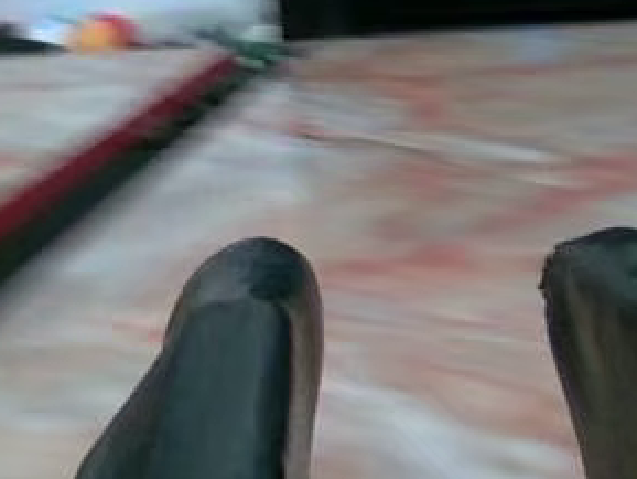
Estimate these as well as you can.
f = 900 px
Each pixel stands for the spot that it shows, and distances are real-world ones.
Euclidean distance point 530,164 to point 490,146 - 5.3 cm.
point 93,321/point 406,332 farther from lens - Point 93,321.
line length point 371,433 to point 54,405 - 13.2 cm.
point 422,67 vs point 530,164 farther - Point 422,67.
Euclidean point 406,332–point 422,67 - 58.8 cm.
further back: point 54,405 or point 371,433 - Point 54,405.
